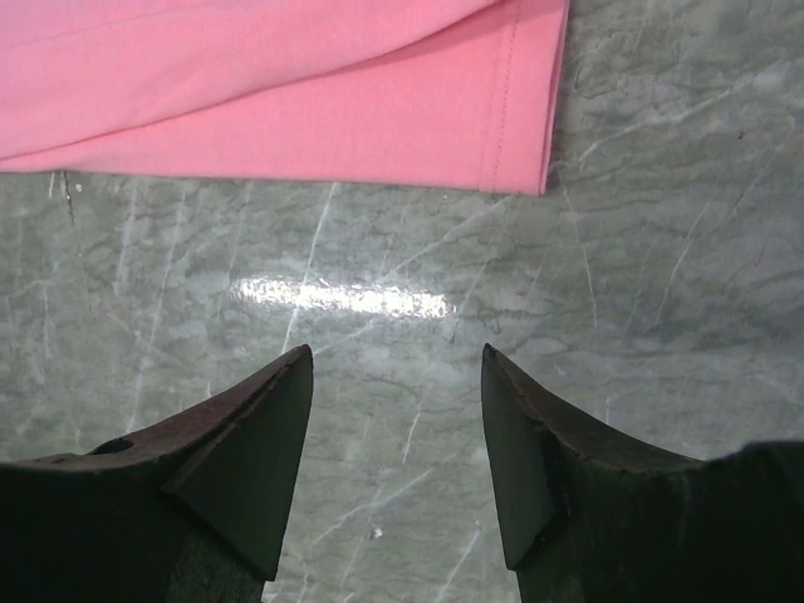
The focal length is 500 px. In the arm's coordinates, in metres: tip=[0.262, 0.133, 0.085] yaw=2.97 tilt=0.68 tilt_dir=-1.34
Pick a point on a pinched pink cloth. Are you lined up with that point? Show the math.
Pinched pink cloth: at (364, 91)
Where the gripper would land if lowered vertically: (453, 298)
Gap right in the picture ≈ -0.037 m
Gap up in the picture ≈ 0.087 m
Picture right, in the arm's axes = (cos(yaw), sin(yaw)) = (cos(2.97), sin(2.97)) = (-0.985, 0.171)
Picture up, in the arm's axes = (-sin(yaw), cos(yaw)) = (-0.171, -0.985)
Move = gap right · picture right + gap up · picture up = -0.037 · (-0.985, 0.171) + 0.087 · (-0.171, -0.985) = (0.022, -0.092) m
Goal = tip + move = (0.262, 0.133) + (0.022, -0.092) = (0.284, 0.041) m
Distance to move = √(0.022² + (-0.092)²) = 0.095 m
Lined up (within 0.02 m)? 0.095 ≥ 0.02, so no
